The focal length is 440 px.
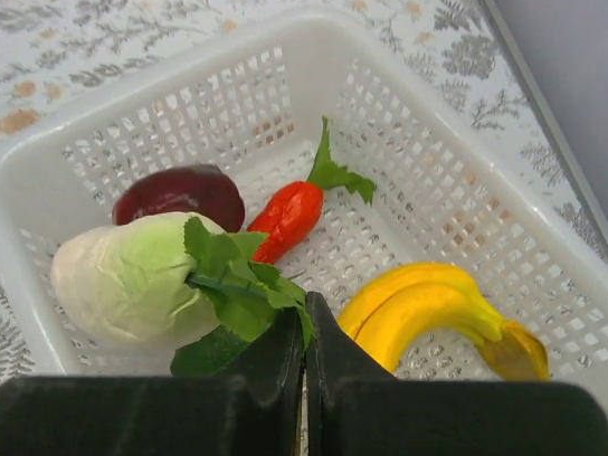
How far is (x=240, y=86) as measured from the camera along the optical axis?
1.033ft

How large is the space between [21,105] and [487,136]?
0.424 meters

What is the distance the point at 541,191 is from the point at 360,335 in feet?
0.789

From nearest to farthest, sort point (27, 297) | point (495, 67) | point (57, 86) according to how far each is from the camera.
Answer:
point (27, 297)
point (57, 86)
point (495, 67)

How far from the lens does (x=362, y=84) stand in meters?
0.319

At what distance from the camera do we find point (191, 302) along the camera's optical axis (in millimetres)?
148

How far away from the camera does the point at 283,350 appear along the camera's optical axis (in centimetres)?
9.3

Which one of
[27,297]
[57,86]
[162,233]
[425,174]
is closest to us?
[162,233]

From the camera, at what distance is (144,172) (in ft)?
1.018

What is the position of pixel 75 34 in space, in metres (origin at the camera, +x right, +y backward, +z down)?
(-0.225, -0.440, -0.191)

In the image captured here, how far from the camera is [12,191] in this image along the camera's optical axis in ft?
0.820

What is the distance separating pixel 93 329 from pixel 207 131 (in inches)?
7.85

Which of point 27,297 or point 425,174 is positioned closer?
point 27,297

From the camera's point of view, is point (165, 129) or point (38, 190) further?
point (165, 129)

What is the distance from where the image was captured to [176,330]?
6.01 inches

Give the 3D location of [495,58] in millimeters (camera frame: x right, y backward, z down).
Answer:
(195, -448, -172)

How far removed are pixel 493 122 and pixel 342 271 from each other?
8.33 inches

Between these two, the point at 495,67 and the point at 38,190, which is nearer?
the point at 38,190

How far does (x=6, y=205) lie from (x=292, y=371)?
0.760 feet

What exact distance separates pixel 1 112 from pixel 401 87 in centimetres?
34.9

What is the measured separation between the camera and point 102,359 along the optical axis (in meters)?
0.239

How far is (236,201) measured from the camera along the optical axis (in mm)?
296

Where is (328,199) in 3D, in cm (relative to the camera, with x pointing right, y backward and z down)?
(2.0, -36.3, -2.3)
